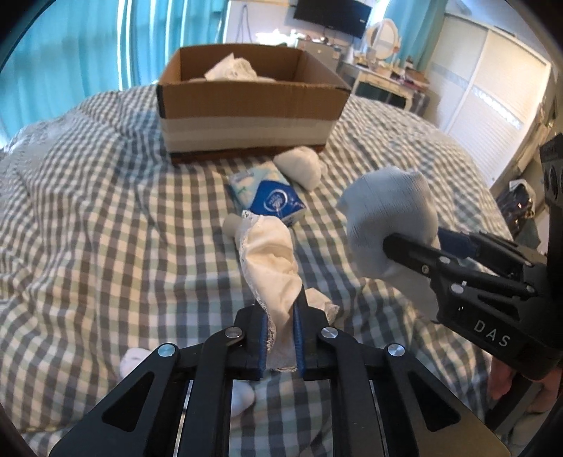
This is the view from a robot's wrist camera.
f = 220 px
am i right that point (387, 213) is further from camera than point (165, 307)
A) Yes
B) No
B
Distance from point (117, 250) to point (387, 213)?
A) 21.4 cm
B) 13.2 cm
A
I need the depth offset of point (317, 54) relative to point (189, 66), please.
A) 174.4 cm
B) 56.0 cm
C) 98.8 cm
C
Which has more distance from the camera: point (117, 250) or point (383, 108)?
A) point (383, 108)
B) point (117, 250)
A
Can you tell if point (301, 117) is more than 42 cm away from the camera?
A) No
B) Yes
A
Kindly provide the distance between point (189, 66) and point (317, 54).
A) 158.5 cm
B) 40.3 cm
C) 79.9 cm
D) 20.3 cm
A
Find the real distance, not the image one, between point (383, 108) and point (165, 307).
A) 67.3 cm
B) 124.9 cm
A
